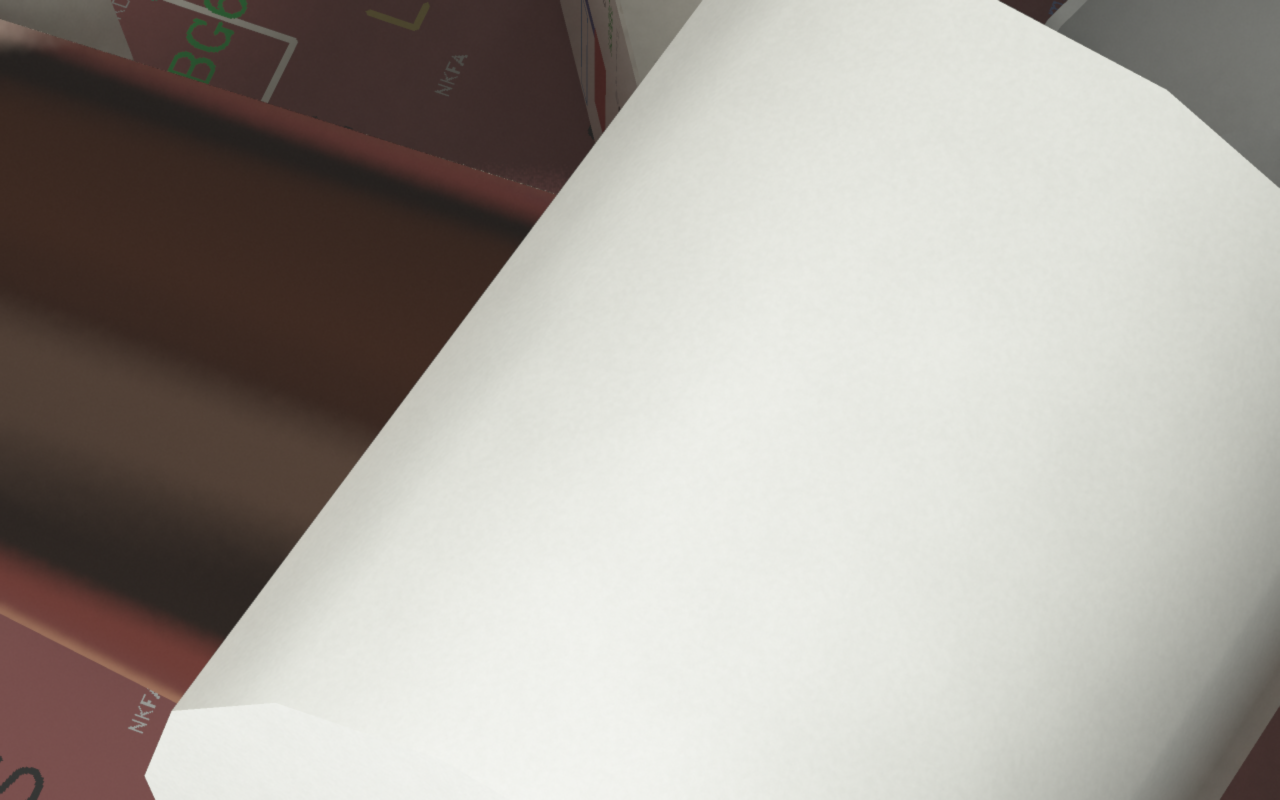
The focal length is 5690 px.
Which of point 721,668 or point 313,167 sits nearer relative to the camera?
point 721,668

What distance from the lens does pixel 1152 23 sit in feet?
3.839

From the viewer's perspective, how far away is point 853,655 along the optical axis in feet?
1.917

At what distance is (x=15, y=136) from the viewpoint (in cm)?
74.7

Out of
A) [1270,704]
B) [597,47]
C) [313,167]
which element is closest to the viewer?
[1270,704]

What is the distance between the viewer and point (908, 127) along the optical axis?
612mm

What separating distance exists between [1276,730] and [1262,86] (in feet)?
0.473

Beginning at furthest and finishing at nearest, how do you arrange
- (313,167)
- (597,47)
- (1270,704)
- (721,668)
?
1. (597,47)
2. (313,167)
3. (1270,704)
4. (721,668)

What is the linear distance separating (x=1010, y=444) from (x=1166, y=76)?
0.587 m

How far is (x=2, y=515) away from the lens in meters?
0.723

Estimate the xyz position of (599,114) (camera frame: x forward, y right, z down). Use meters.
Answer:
(1.166, -0.008, -0.058)

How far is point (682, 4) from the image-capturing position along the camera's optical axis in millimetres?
1104

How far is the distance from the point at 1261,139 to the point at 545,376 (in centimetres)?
59.4

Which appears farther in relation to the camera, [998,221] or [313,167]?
[313,167]

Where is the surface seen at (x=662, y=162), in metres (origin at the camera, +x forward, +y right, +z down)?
(0.623, 0.002, -0.026)

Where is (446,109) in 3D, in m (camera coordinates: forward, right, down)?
(1.187, -0.040, -0.061)

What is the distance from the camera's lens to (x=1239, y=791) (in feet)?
3.650

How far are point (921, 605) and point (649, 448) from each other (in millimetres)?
33

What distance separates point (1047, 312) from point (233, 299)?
0.121m

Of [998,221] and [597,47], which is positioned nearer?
[998,221]

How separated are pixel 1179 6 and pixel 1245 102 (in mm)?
26

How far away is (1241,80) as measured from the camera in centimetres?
118.0

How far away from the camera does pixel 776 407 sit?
1.952 ft
